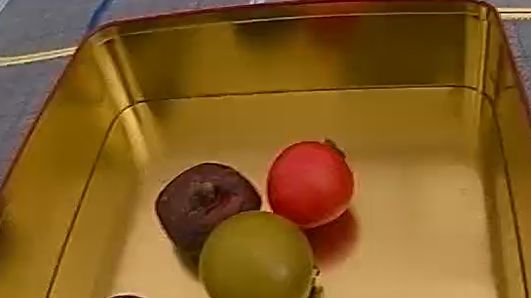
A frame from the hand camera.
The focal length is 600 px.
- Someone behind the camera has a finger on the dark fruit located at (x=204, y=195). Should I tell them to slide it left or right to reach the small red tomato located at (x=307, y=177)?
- right
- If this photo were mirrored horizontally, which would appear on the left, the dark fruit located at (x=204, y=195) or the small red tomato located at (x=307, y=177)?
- the small red tomato
